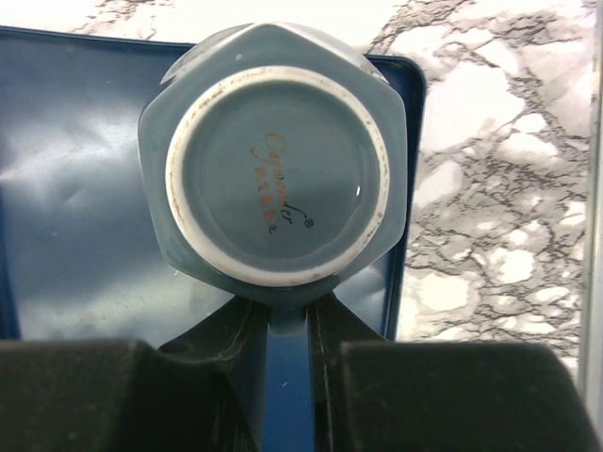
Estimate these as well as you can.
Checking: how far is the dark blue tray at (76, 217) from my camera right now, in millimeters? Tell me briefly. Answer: The distance between the lens and the dark blue tray at (76, 217) is 186mm.
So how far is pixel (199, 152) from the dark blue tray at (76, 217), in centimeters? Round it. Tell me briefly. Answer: Pixel (199, 152) and the dark blue tray at (76, 217) are 14cm apart.
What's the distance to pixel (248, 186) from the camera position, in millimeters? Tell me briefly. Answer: Pixel (248, 186) appears at a camera distance of 88mm.
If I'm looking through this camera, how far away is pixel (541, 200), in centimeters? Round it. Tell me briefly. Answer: The camera is separated from pixel (541, 200) by 21cm.
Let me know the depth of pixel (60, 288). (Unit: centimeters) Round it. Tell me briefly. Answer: Pixel (60, 288) sits 19cm from the camera.
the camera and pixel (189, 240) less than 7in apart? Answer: yes
